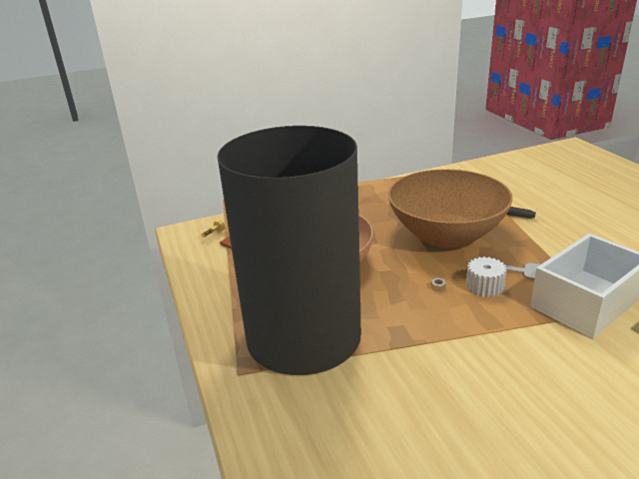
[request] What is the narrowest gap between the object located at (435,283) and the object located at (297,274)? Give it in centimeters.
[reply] approx. 8.7 cm
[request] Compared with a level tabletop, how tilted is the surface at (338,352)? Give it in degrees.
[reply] approx. 90 degrees
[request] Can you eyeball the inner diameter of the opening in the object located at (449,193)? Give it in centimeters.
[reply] approx. 12.8 cm
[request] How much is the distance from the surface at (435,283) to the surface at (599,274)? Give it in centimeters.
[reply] approx. 15.9 cm
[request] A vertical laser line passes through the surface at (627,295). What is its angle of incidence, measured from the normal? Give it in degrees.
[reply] approx. 90 degrees
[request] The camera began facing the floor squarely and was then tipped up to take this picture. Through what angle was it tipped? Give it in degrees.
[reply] approx. 60 degrees
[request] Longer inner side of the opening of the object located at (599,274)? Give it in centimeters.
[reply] approx. 8.0 cm
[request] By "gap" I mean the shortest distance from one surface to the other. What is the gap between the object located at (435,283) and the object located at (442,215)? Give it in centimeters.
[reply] approx. 4.7 cm
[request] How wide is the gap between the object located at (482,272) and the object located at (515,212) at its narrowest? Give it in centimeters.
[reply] approx. 13.3 cm
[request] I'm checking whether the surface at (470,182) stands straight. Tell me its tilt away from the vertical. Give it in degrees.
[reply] approx. 23 degrees
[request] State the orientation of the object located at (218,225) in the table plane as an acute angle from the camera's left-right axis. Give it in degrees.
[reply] approx. 55 degrees
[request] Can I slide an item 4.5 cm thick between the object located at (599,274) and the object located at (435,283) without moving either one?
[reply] yes
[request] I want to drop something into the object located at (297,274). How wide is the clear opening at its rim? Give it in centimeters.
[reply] approx. 10.1 cm
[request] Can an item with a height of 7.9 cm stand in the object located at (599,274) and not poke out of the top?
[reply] no
